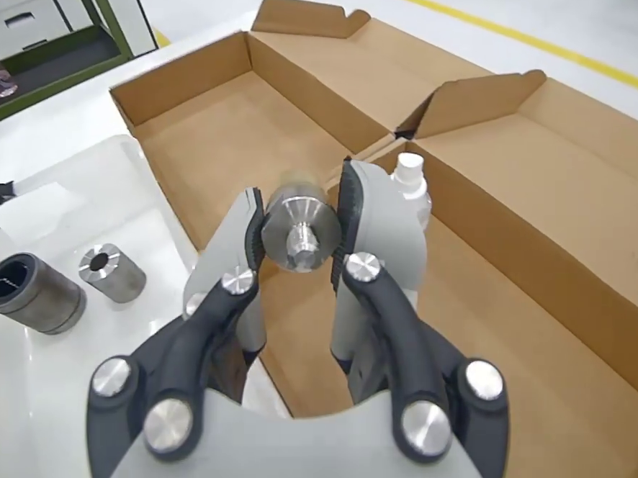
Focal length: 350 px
[request] If rows were numbered upward starting from the bottom edge, which of the slotted metal cylinder located at (109, 273) or the small white bottle located at (410, 175) would be in a higher-numbered row? Format: JSON
[reply] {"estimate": "the small white bottle"}
[request] If the box drawn around the small white bottle located at (410, 175) is expanded until it covers the slotted metal cylinder located at (109, 273) too, which vertical edge of the box stays where it was, the right or left one? Format: JSON
[reply] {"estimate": "right"}
[request] A person facing the same way as the camera: which side of the slotted metal cylinder located at (109, 273) is the small white bottle located at (410, 175) on for them, right or left? Format: JSON
[reply] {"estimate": "right"}
